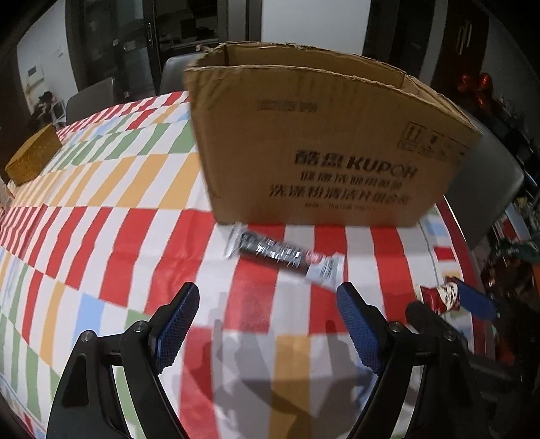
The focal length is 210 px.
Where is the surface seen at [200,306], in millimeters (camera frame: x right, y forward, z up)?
(-55, 158, -63)

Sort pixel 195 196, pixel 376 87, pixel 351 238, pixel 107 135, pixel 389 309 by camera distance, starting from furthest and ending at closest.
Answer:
pixel 107 135, pixel 195 196, pixel 351 238, pixel 389 309, pixel 376 87

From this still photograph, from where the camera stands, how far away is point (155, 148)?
0.941ft

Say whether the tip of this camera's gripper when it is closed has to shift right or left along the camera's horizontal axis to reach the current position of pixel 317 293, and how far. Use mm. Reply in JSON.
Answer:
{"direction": "right", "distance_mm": 43}

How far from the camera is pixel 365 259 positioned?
18.6 centimetres

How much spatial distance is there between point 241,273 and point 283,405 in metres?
0.118

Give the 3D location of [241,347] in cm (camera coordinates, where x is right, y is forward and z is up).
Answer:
(-2.0, 14.1, -9.0)

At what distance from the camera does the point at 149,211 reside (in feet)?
0.696

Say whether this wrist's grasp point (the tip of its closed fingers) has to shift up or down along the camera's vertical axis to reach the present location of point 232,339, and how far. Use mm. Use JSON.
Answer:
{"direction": "down", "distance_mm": 51}

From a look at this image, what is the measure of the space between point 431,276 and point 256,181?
8.37 inches

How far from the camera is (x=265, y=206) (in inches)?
6.98

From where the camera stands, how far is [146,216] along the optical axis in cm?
20.7

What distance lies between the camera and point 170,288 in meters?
0.164

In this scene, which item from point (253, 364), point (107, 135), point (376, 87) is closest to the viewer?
point (376, 87)

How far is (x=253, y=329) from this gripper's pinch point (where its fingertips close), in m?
0.048

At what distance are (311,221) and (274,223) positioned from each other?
36mm

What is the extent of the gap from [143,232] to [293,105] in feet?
0.627

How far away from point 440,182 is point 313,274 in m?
0.149

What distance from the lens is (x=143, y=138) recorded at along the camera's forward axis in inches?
12.17

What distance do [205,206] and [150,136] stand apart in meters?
0.228

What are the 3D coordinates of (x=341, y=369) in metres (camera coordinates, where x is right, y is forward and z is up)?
(0.058, 0.130, -0.110)

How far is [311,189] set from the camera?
15.8 cm

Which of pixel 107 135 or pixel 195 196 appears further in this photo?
pixel 107 135

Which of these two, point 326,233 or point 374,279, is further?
point 326,233

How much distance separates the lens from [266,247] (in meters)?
0.174

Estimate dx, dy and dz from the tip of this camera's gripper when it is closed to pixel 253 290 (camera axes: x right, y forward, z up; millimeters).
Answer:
(-12, 37, -16)

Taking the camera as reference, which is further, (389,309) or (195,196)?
(195,196)
